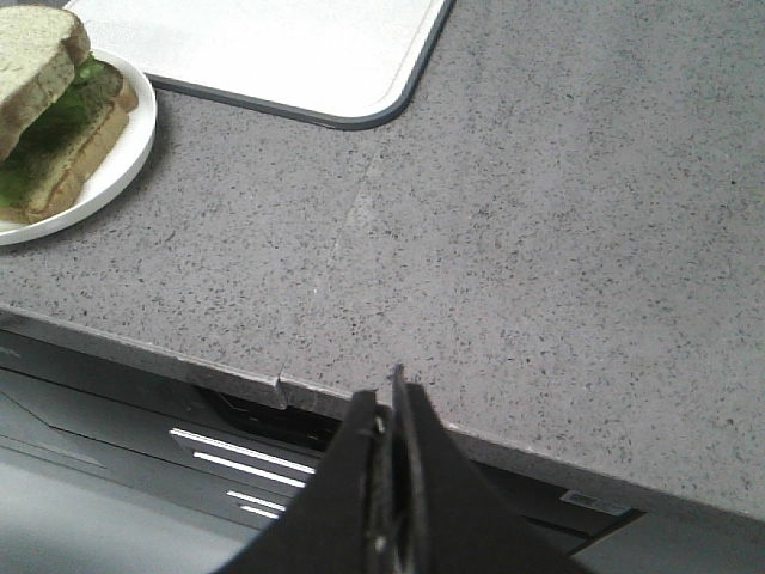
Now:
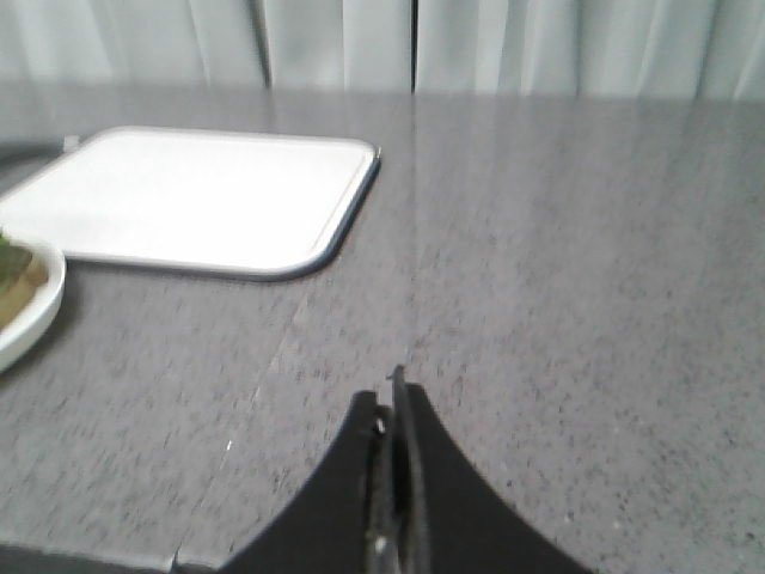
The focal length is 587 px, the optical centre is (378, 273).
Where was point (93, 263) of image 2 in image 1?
[177, 89]
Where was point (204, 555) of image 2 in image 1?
[300, 378]
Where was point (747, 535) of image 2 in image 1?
[729, 416]
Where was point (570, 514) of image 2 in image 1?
[589, 382]
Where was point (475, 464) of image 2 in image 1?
[517, 331]
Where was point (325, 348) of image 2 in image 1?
[396, 207]
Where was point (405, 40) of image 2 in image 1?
out of view
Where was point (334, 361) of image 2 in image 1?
[404, 221]
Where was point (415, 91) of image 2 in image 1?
out of view
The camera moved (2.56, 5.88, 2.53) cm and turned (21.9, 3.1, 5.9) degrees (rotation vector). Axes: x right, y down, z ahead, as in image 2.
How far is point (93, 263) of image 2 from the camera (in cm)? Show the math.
In image 1: (177, 89)
Lens distortion: small
Without the rotation = (177, 89) rotated by (-21.9, -3.1, -5.9) degrees = (143, 340)
Disparity in y = 340 - 263 = 77 px
Pixels from centre = 340 - 273 = 67 px
Depth = (focal length * move down - pixels from centre * move ahead) / disparity = (587 * 5.88 - 67 * 2.53) / 77 = (3451.56 - 169.51) / 77 = 3282.05 / 77 = 42.6 cm
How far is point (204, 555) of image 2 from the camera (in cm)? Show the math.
In image 1: (300, 378)
Lens distortion: small
Without the rotation = (300, 378) rotated by (-21.9, -3.1, -5.9) degrees = (278, 654)
Disparity in y = 654 - 555 = 99 px
Pixels from centre = 654 - 273 = 381 px
Depth = (focal length * move down - pixels from centre * move ahead) / disparity = (587 * 5.88 - 381 * 2.53) / 99 = (3451.56 - 963.93) / 99 = 2487.63 / 99 = 25.1 cm
